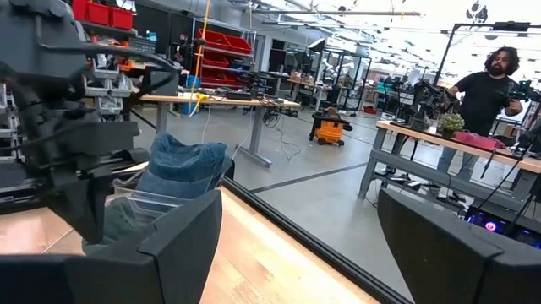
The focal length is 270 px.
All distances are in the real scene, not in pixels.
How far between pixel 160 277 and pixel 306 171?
10.852 feet

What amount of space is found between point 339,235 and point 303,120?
12.736 ft

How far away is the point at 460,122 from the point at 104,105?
284.7cm

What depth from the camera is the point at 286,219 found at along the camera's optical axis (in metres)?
0.64

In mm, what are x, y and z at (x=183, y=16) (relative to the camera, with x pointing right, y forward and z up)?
(-1519, 4703, 2377)

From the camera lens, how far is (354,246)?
2.06 meters

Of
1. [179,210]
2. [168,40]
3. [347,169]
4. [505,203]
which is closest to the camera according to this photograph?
[179,210]

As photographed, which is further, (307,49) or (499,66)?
(307,49)

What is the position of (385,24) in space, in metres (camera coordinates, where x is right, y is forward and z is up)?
(2.202, 5.271, 2.502)

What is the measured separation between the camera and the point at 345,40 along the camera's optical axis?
563.4 cm

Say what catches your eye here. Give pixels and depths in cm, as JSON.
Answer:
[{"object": "person", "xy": [495, 84], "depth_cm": 253.4}]

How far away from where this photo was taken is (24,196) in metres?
0.55

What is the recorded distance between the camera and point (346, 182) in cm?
317.2

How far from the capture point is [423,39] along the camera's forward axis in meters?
5.13

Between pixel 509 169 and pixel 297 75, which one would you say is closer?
pixel 509 169

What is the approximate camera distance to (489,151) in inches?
84.14

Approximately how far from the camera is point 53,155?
0.27 meters

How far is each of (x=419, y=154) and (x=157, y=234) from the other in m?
3.55
